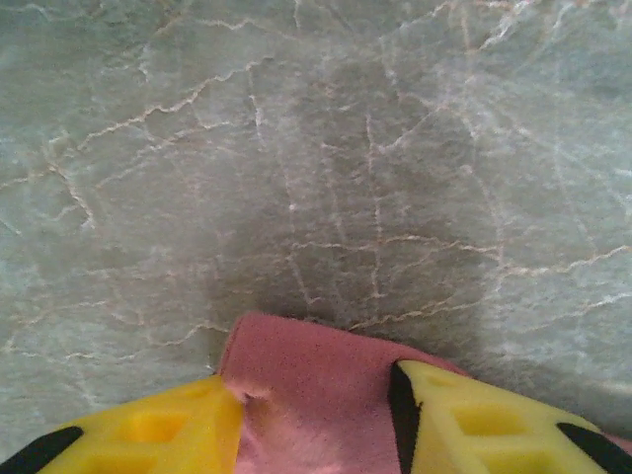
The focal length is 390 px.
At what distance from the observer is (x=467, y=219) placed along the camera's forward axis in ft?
0.270

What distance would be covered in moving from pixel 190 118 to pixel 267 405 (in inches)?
2.45

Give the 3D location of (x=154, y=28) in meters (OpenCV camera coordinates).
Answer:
(-0.032, -0.043, 0.079)

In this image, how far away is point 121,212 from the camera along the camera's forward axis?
0.300ft

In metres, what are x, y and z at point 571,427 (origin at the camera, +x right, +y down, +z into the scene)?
(0.039, 0.028, 0.058)

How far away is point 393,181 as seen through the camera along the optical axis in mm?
82

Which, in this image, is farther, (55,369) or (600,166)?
(55,369)

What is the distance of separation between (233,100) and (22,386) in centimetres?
10.2

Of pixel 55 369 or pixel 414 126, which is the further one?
pixel 55 369

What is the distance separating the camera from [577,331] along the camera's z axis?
0.283ft

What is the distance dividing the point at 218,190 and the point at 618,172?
0.082 m

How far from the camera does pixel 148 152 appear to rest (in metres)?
0.086

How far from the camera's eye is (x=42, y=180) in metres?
0.091

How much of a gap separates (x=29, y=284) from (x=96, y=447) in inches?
2.55

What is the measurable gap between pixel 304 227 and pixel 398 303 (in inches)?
1.10

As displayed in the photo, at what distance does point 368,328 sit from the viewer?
9.2 centimetres

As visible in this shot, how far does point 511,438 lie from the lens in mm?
55

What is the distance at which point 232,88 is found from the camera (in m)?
0.080

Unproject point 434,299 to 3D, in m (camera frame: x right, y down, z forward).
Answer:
(0.028, 0.014, 0.088)

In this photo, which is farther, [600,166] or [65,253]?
[65,253]

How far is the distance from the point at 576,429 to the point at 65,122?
11.3 centimetres
